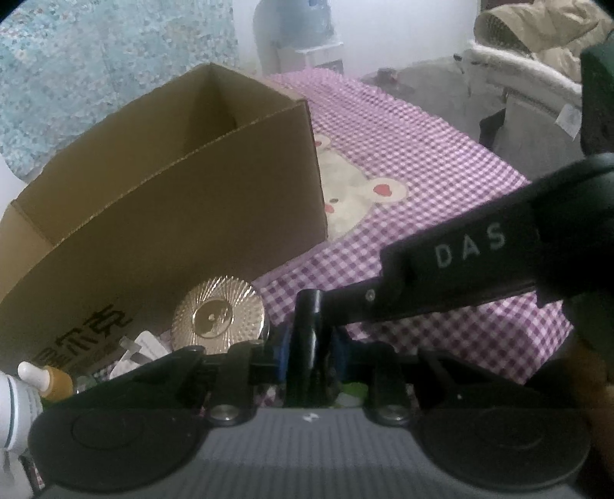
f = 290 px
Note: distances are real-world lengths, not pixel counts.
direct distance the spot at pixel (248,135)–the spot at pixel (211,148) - 2.1 centimeters
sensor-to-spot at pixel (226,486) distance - 3.7 centimeters
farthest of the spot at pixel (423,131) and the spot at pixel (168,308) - The spot at pixel (423,131)
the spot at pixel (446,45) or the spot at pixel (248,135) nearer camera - The spot at pixel (248,135)
